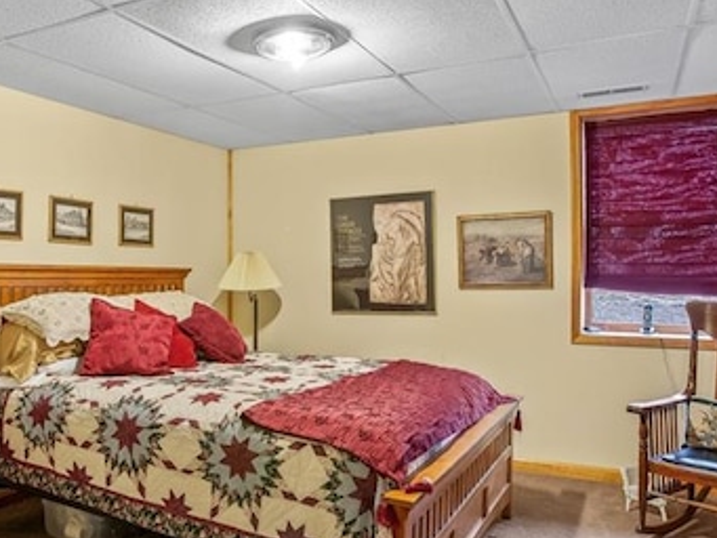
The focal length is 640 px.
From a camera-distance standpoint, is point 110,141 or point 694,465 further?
point 110,141

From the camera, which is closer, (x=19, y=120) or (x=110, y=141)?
(x=19, y=120)

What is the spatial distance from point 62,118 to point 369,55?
77.6 inches

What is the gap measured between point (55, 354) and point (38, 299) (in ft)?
1.03

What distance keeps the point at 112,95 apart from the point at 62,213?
30.7 inches

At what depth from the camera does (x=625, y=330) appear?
167 inches

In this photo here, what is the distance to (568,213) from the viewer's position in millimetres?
4254

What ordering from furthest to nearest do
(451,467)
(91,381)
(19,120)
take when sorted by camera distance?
(19,120) → (91,381) → (451,467)

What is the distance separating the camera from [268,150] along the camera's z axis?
16.8ft

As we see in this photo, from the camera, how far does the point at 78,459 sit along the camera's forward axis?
8.67ft

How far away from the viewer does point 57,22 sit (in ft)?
8.34

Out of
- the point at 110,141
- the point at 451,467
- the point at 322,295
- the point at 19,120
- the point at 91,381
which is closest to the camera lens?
the point at 451,467

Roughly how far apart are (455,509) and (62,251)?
2717 mm

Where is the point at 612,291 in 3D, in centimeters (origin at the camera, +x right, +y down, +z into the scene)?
(161, 14, 430)

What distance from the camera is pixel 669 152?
417 centimetres

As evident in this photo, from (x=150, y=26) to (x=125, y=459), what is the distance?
181 centimetres

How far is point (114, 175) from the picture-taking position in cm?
413

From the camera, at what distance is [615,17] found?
273 cm

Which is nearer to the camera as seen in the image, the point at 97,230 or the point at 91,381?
the point at 91,381

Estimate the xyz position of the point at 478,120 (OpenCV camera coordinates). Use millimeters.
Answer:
(789, -1003, 4434)

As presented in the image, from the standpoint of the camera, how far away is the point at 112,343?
3.14 m

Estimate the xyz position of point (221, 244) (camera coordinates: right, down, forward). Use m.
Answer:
(-1.14, -0.20, 5.16)

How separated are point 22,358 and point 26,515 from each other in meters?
0.91
